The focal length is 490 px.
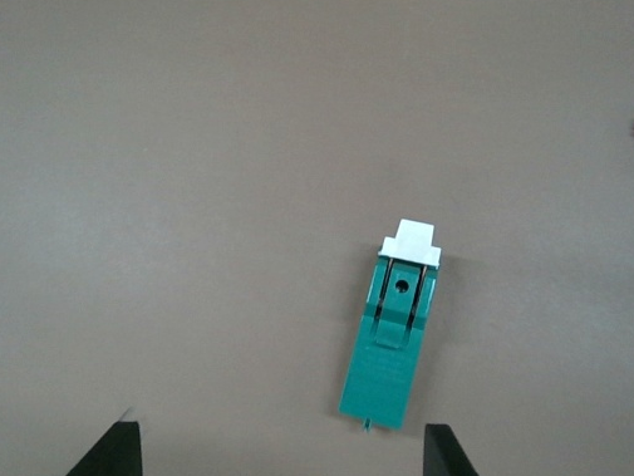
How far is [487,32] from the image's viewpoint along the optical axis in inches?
16.07

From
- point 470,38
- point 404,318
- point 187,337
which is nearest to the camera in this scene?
point 404,318

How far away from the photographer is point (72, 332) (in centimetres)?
38.4

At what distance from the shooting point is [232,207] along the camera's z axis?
396 millimetres

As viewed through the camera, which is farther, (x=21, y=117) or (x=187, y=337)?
(x=21, y=117)

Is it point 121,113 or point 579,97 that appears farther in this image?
point 121,113

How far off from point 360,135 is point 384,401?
20.8 centimetres

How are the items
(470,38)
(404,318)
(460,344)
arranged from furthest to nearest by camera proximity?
(470,38) > (460,344) > (404,318)

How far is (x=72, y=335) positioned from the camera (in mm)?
384

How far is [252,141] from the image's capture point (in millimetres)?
408

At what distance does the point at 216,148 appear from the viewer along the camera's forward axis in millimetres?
411

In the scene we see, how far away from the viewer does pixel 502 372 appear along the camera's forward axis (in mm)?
339

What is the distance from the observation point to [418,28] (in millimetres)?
417

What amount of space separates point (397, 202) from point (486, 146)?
82mm

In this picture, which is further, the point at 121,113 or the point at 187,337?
the point at 121,113

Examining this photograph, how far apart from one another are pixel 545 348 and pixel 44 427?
0.382 m

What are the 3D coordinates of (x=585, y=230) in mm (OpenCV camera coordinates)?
(197, -5, 358)

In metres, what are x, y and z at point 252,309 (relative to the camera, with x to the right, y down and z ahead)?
(-0.049, 0.055, 0.372)

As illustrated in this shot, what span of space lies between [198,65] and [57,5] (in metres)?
0.163

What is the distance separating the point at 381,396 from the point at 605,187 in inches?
9.00

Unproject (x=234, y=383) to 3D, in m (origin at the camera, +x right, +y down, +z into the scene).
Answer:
(-0.062, 0.110, 0.359)

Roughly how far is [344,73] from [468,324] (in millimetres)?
227

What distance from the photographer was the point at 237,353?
1.196 feet
